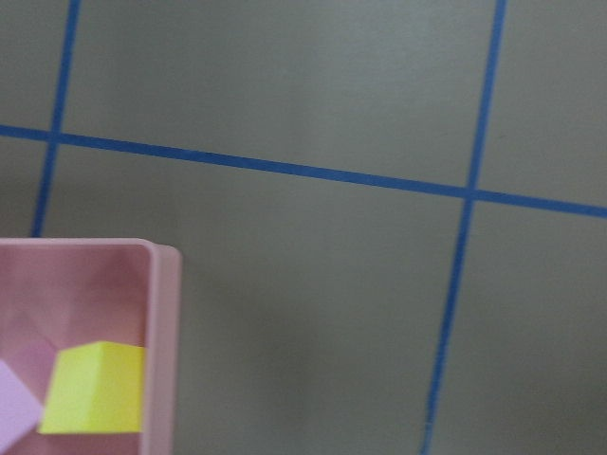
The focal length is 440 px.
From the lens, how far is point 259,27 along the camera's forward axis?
41.1cm

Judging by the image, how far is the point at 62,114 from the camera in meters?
0.41

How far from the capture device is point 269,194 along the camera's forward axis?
413 mm

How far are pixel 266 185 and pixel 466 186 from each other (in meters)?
0.19

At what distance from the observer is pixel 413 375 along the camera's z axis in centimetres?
41.9

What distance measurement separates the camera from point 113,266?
40.5 cm

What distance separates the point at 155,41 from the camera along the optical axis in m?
0.41

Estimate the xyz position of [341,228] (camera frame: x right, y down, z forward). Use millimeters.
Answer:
(36, 3, 416)

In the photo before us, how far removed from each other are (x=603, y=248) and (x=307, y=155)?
302 mm

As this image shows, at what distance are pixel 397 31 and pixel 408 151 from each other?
114 millimetres

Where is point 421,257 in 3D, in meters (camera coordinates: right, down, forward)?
(0.113, 0.030, 0.418)

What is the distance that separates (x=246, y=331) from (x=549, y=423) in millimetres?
309

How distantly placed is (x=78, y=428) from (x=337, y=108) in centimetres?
34.6

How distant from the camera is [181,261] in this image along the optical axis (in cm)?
41.0

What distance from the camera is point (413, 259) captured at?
418mm

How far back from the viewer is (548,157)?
42.2cm

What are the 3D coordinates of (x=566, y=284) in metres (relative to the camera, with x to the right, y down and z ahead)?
(0.255, 0.057, 0.424)

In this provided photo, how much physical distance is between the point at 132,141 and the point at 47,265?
0.454 ft
